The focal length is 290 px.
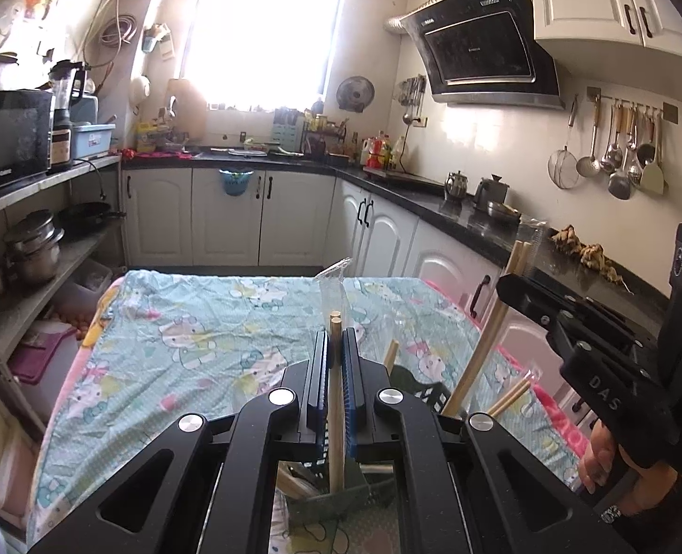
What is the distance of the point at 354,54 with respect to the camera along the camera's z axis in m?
1.739

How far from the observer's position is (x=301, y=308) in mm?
553

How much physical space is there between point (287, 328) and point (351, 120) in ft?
6.365

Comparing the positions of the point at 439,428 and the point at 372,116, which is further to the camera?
the point at 372,116

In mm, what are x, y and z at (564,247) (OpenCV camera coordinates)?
(760, -95, 766)

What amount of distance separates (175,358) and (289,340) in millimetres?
186

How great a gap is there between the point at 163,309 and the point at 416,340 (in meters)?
0.473

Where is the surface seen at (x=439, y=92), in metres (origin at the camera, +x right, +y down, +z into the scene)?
(0.584, -1.066, 1.366)

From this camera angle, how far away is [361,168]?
1733 mm

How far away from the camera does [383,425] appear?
72 mm

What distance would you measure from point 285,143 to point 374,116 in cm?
72.3

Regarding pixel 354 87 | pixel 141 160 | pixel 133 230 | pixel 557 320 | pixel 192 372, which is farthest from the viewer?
pixel 354 87

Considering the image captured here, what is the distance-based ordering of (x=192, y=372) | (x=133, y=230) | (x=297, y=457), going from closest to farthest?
(x=297, y=457) < (x=192, y=372) < (x=133, y=230)

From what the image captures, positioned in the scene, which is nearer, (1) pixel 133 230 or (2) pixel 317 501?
(2) pixel 317 501

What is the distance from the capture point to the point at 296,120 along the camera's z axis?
1.854m

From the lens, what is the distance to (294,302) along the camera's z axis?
568mm

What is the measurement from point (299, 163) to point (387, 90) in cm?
106.3

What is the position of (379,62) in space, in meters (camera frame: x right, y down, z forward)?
(0.320, -1.680, 1.811)

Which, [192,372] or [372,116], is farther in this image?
[372,116]

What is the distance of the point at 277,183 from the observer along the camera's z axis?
4.965 ft

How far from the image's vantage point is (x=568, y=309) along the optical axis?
0.125 meters

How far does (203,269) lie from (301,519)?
63.15 inches

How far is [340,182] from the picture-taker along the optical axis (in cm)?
157.4
